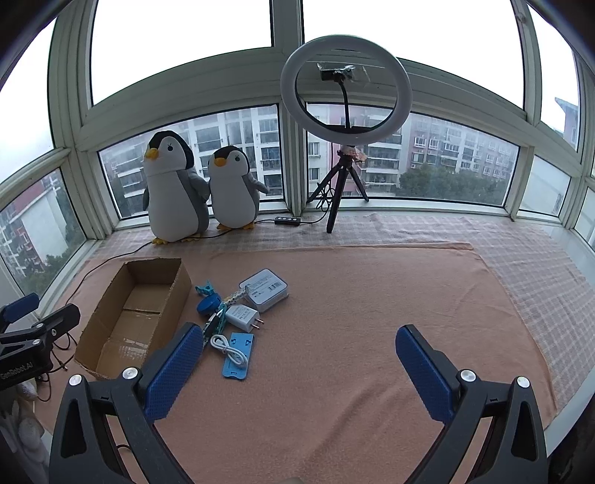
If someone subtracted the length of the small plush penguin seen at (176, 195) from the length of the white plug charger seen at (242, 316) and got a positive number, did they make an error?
Yes.
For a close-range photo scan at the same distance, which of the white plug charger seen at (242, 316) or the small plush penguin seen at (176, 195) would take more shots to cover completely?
The small plush penguin.
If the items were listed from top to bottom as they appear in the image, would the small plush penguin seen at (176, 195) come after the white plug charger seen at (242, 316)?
No.
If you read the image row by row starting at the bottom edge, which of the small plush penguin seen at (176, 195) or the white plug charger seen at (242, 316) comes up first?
The white plug charger.
